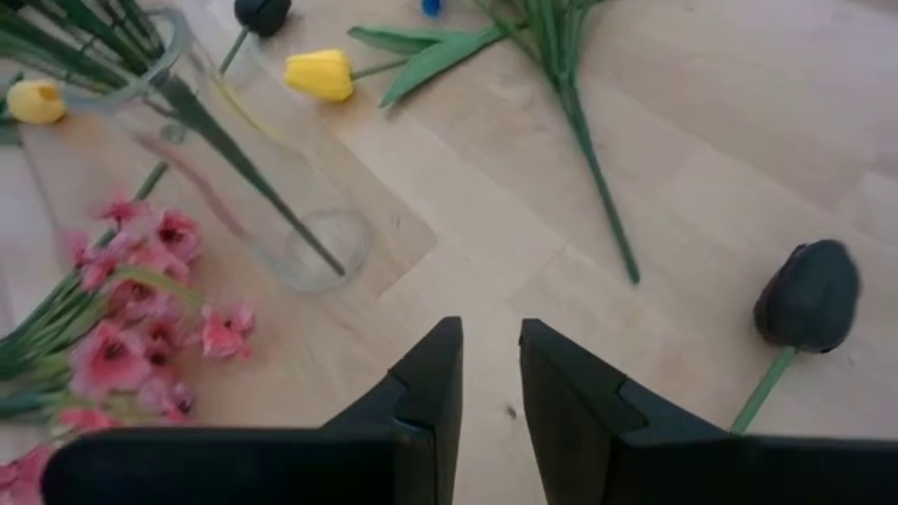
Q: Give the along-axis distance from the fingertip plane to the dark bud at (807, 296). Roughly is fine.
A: I'd say 7 cm.
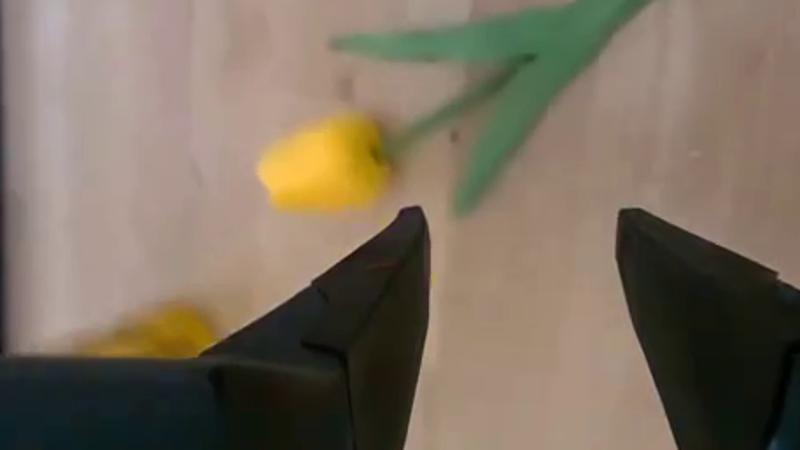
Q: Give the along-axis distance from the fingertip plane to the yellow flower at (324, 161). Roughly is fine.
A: I'd say 10 cm.
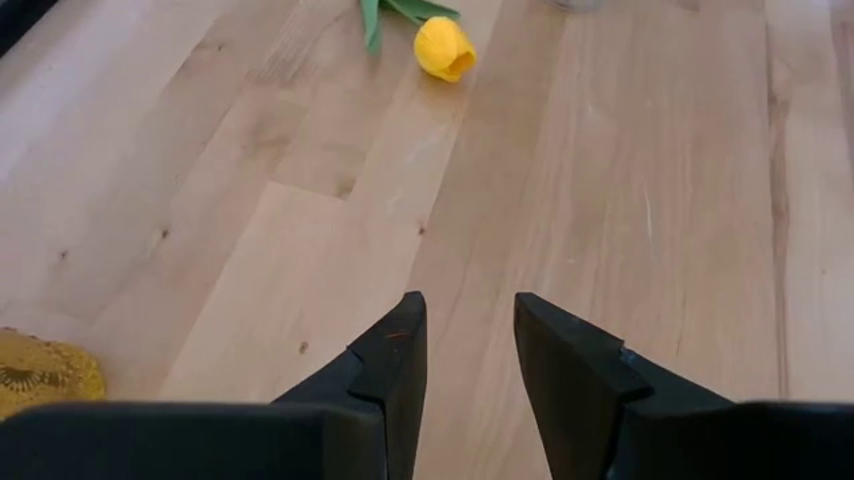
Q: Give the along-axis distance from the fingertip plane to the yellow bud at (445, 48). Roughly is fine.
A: I'd say 18 cm.
